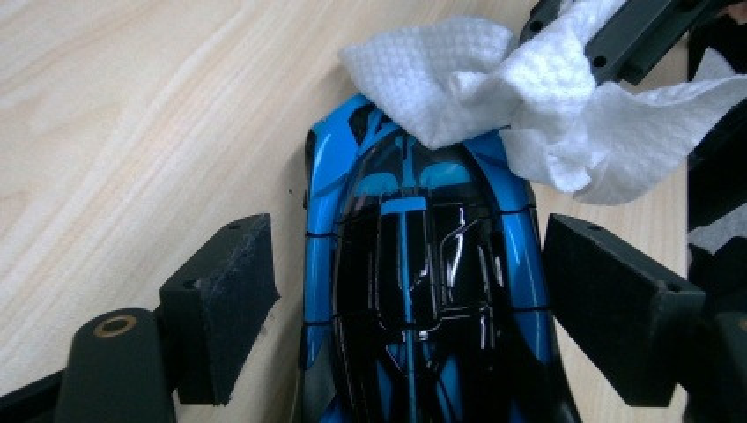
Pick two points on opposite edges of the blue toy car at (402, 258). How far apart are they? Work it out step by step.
True span ~ 5.6 cm
Edges: (305, 258), (539, 258)
Span in pixels = 539 - 305 = 234 px
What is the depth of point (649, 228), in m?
0.170
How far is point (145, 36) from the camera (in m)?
0.153
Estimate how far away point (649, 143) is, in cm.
9.8
